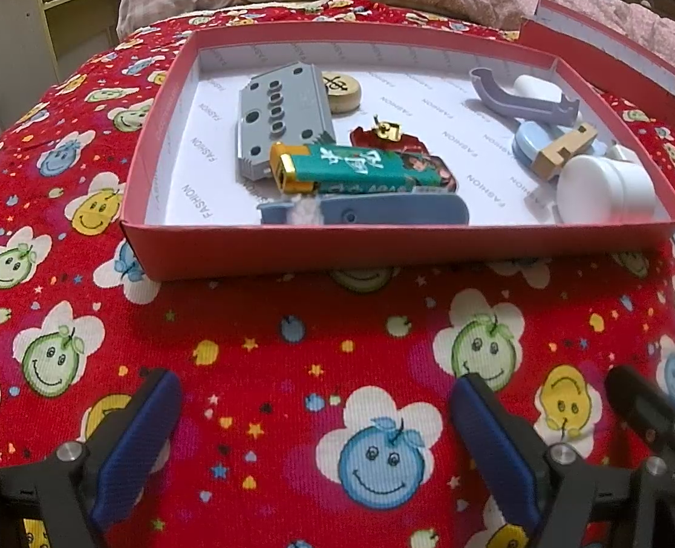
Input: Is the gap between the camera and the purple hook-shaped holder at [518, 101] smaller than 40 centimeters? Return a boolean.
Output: True
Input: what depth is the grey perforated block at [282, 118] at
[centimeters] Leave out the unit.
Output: 15.1
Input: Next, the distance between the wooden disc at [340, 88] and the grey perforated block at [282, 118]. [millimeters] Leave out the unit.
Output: 53
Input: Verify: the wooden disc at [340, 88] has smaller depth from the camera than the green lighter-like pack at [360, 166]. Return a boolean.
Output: False
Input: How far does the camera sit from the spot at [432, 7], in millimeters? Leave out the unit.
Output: 571
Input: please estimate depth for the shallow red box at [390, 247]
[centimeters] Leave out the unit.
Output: 12.0
